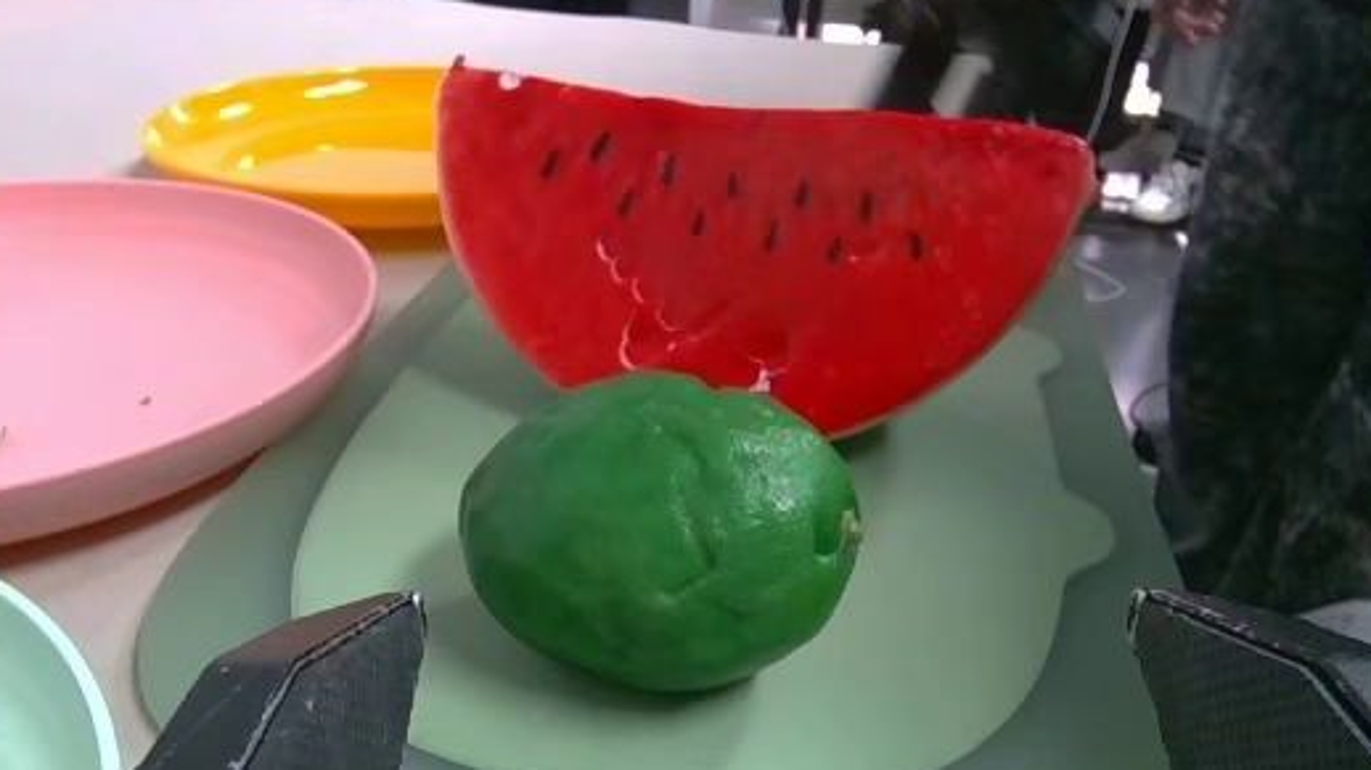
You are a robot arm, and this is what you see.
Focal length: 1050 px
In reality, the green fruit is 6.2 cm wide.
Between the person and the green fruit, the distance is 92.2 cm.
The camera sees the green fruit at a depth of 15.6 cm.
